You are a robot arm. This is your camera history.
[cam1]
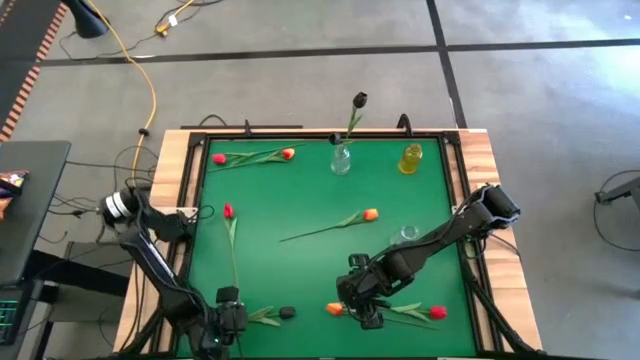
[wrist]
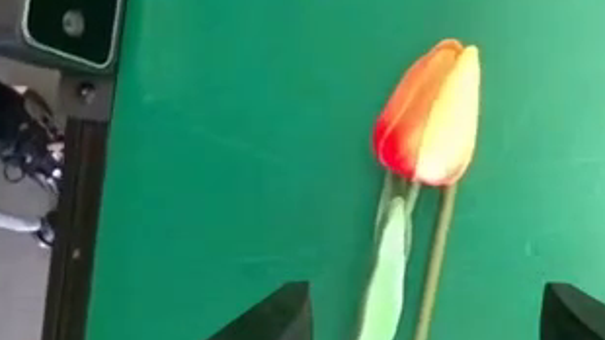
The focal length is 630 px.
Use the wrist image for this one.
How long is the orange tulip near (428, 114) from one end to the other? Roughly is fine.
2 in.
